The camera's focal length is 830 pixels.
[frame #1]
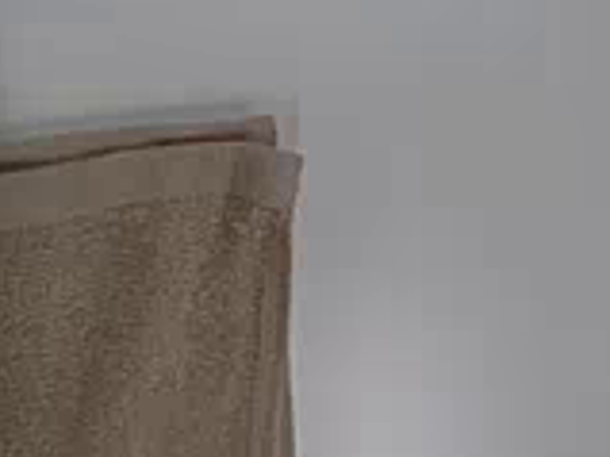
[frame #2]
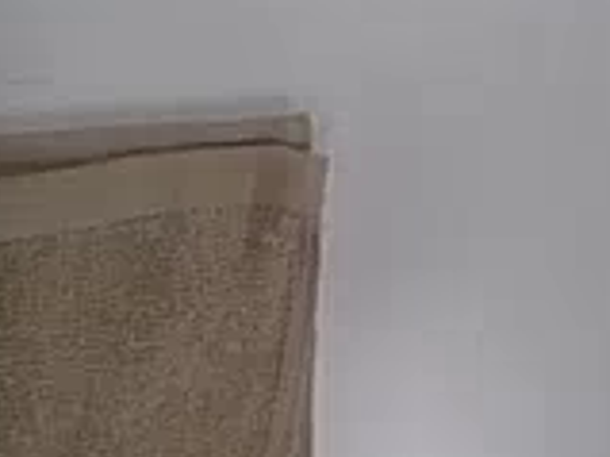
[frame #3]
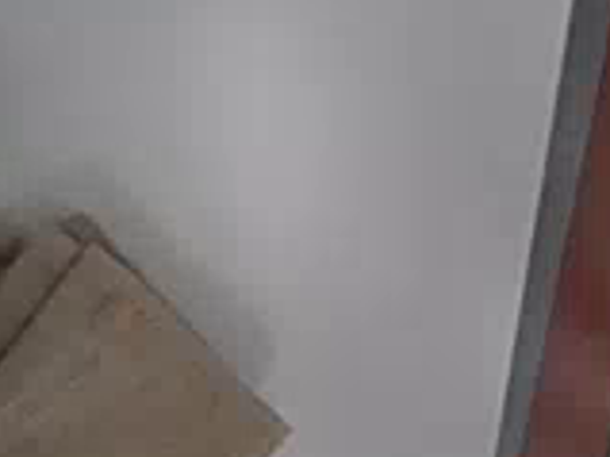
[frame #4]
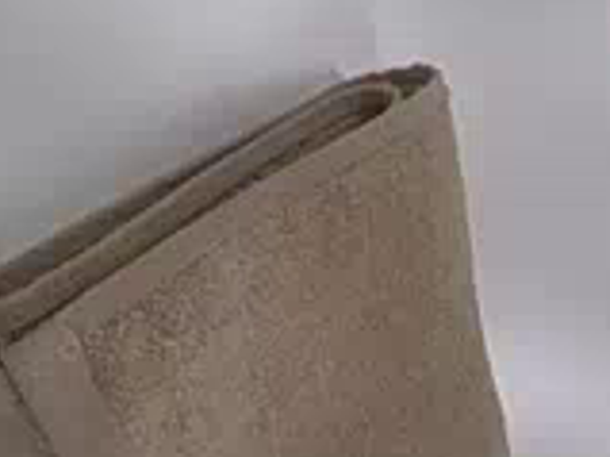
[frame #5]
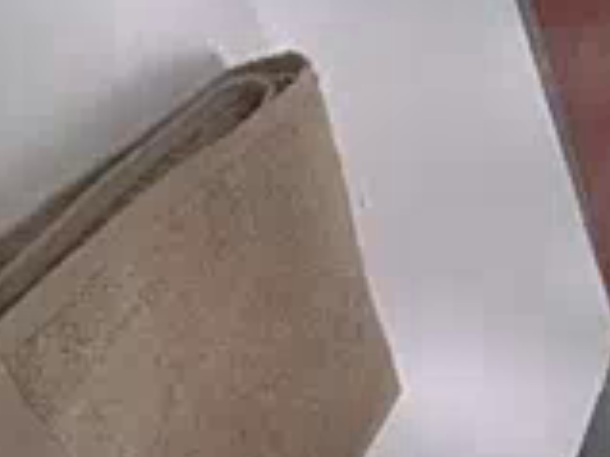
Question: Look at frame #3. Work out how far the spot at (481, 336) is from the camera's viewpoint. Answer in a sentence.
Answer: The spot at (481, 336) has a depth from the camera of 646 millimetres.

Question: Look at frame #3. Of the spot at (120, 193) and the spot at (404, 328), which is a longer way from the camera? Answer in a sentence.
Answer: Ranking the spot at (120, 193) and the spot at (404, 328) by depth, the farther comes out as the spot at (404, 328).

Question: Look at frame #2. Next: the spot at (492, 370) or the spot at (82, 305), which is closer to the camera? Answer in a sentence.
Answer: Measured from the camera, the closer of the spot at (492, 370) and the spot at (82, 305) is the spot at (82, 305).

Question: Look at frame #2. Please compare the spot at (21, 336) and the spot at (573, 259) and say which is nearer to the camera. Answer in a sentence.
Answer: Weighing the spot at (21, 336) against the spot at (573, 259) for camera distance, the nearer is the spot at (21, 336).

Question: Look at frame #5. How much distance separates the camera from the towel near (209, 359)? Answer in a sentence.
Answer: The camera is separated from the towel near (209, 359) by 306 millimetres.

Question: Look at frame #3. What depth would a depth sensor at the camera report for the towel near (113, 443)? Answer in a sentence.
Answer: The towel near (113, 443) appears at a camera distance of 368 millimetres.

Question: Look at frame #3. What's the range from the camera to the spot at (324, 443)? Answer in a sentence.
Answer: The depth of the spot at (324, 443) is 561 millimetres.

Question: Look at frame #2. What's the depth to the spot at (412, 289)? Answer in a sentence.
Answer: The spot at (412, 289) has a depth from the camera of 269 millimetres.

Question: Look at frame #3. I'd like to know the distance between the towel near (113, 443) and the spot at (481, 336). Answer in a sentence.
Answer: The real-world distance between the towel near (113, 443) and the spot at (481, 336) is approximately 357 millimetres.

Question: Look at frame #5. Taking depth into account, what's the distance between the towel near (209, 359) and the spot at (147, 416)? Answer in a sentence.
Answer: The real-world distance between the towel near (209, 359) and the spot at (147, 416) is approximately 34 millimetres.

